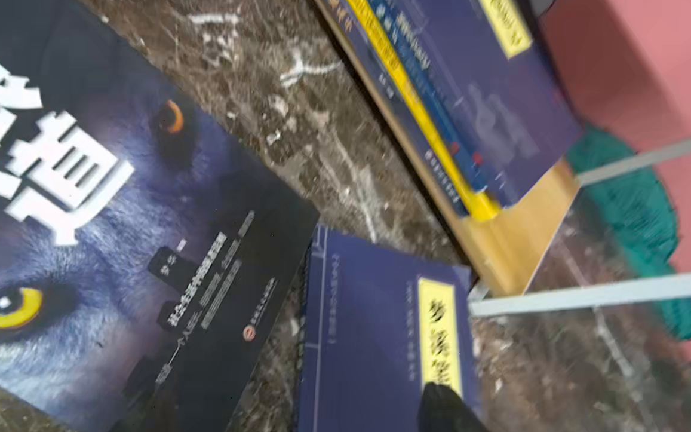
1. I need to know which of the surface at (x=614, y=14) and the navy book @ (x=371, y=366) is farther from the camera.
surface at (x=614, y=14)
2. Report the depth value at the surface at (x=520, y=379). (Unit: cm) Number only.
35.2
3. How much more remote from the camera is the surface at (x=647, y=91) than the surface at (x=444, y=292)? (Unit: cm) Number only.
18.6
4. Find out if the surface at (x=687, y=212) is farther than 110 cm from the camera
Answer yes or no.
No.
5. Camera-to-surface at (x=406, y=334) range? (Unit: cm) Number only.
27.4
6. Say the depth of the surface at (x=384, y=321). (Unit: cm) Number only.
26.6
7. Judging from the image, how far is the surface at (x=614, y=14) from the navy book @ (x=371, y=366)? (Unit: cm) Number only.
45.9
